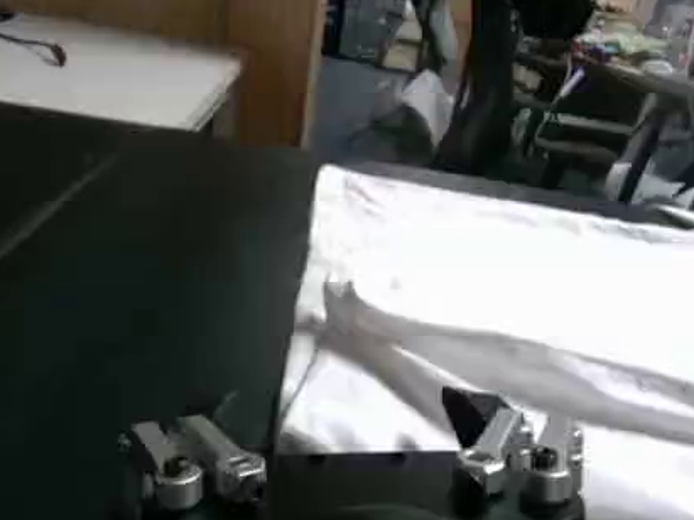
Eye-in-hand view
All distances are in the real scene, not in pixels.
Input: Quick check: how far is pixel (531, 68) from pixel (490, 245)? No need to be exact.
Output: Around 234 cm
Input: Which one is closer up, pixel (341, 119) or pixel (5, 43)?
Output: Pixel (5, 43)
Input: Camera-to-pixel (490, 245) range? No need to be exact.
Output: Around 42 cm
Input: What's the depth to pixel (282, 250)? No need to be exact.
Output: Around 38 cm
